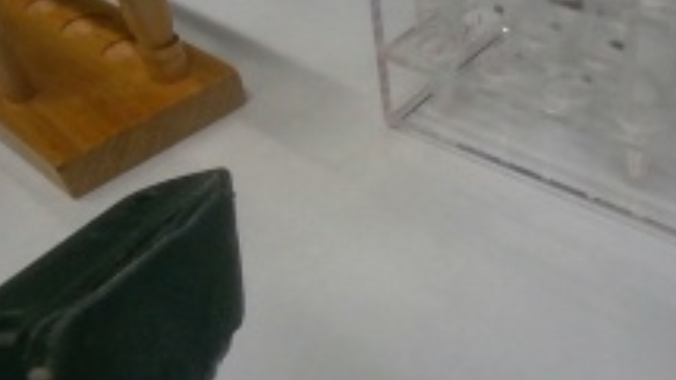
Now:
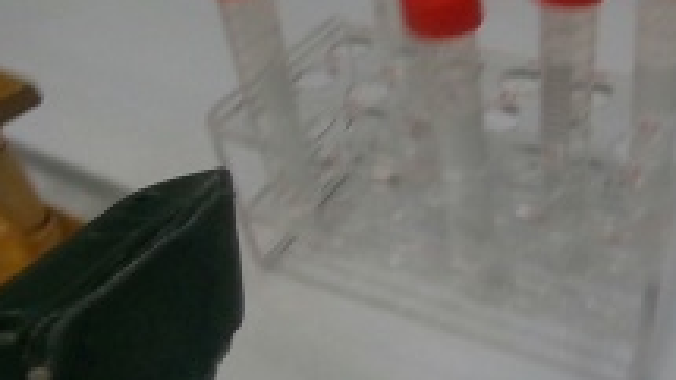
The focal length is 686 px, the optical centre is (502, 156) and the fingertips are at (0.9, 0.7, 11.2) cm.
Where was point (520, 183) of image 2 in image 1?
out of view
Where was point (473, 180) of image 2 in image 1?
[674, 14]
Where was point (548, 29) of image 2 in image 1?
out of view
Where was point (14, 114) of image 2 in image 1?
out of view
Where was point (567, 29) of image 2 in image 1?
out of view
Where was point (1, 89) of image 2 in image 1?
out of view
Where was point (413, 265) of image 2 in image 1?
[565, 134]
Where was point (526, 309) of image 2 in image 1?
out of view
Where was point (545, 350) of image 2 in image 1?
out of view
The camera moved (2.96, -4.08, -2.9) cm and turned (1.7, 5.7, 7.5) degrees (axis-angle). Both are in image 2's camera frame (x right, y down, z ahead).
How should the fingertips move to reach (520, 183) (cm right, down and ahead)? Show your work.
In image 1: out of view, so can't triangulate
Depth by eye: about 20.0 cm
Right of the camera = (x - centre x) * depth / focal length = (520 - 502) * 20.0 / 686 = 0.5 cm
Down from the camera = (y - centre y) * depth / focal length = (183 - 156) * 20.0 / 686 = 0.8 cm
Offset = (right, down, depth) - fingertips = (0.5, 0.8, 20.0) - (0.9, 0.7, 11.2) = (-0.4, 0.1, 8.8) cm
Between the fingers? no
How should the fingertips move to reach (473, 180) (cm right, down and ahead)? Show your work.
In image 1: (674, 14)
Lens distortion: small
Without the rotation = (674, 14) rotated by (-1.7, -5.7, -7.5) degrees = (584, 21)
Shift in y = 21 - 180 = -159 px
Pixels from centre = 21 - 156 = -135 px
Depth = (focal length * move down - pixels from centre * move ahead) / shift = (686 * (-4.08) - (-135) * (-2.9)) / (-159) = (-2798.88 - 391.5) / (-159) = -3190.38 / (-159) = 20.1 cm
Right of the camera = (x - centre x) * depth / focal length = (473 - 502) * 20.1 / 686 = -0.8 cm
Down from the camera = (y - centre y) * depth / focal length = (180 - 156) * 20.1 / 686 = 0.7 cm
Offset = (right, down, depth) - fingertips = (-0.8, 0.7, 20.1) - (0.9, 0.7, 11.2) = (-1.7, 0.0, 8.9) cm
Between the fingers? no
